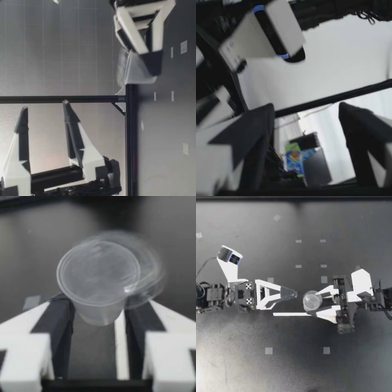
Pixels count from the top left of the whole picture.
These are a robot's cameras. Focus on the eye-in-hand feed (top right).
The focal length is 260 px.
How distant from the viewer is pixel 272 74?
0.886 meters

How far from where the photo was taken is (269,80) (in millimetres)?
892

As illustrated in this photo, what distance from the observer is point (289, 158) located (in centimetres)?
133.7

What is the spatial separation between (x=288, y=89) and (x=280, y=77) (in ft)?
0.171

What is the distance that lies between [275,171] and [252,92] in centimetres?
28.5

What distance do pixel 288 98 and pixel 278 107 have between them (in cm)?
4.7

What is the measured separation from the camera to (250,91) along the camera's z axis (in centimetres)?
89.7

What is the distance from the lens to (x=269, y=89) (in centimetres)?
90.2

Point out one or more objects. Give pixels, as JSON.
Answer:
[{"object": "colourful box", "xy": [294, 157]}, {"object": "dark screen", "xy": [315, 167]}]

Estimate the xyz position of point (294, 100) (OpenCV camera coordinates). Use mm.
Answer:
(4, 8, 924)

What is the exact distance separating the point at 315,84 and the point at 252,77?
8.53 inches

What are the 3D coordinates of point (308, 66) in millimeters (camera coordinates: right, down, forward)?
(51, -108, 890)

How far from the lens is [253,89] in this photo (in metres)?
0.896

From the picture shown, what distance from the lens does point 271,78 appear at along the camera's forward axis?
35.00 inches

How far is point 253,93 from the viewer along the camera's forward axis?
90.2cm
